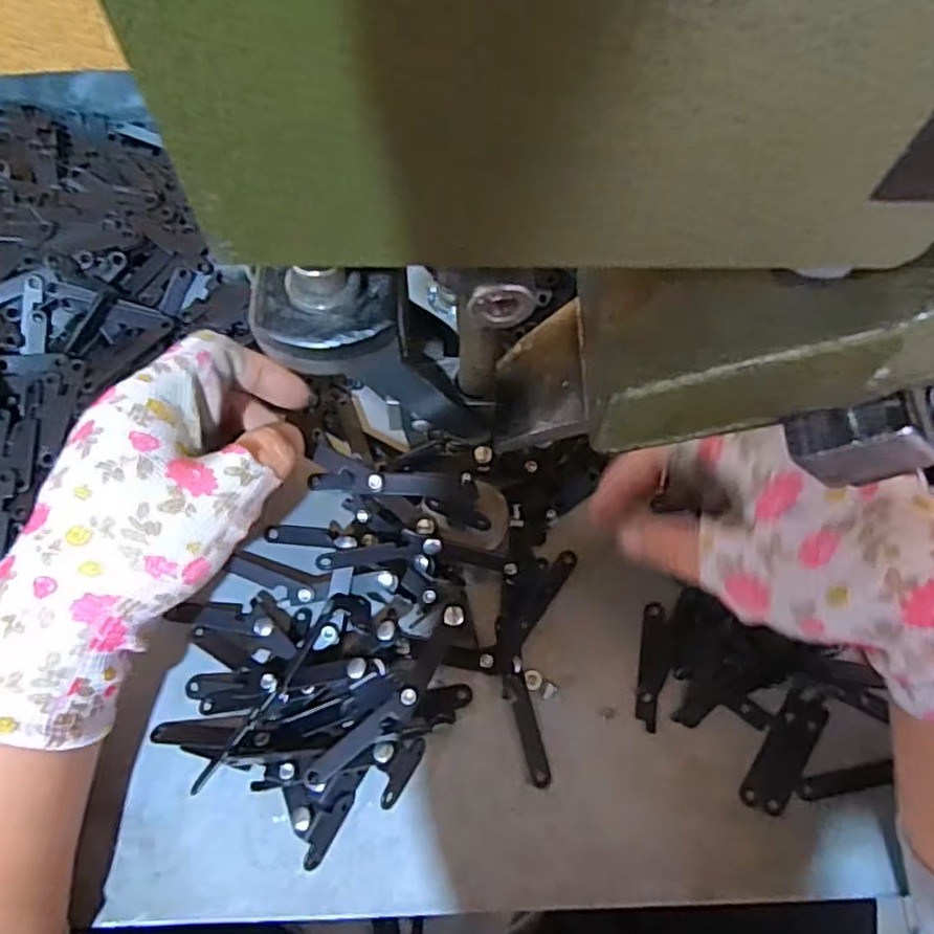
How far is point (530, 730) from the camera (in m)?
0.280
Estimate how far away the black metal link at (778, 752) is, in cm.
28.1
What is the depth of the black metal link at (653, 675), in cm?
29.5
